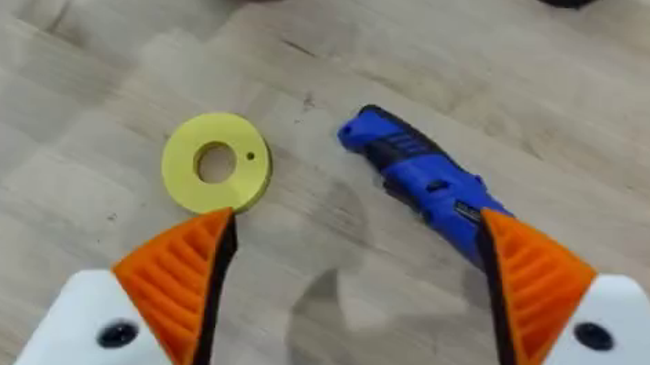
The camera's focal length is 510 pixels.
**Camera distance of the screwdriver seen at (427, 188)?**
39.0 centimeters

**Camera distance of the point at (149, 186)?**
44.1 centimeters

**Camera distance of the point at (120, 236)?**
43.2 centimeters

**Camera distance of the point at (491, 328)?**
40.0 centimeters

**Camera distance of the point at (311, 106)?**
45.2 centimeters

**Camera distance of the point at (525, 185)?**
42.7 centimeters

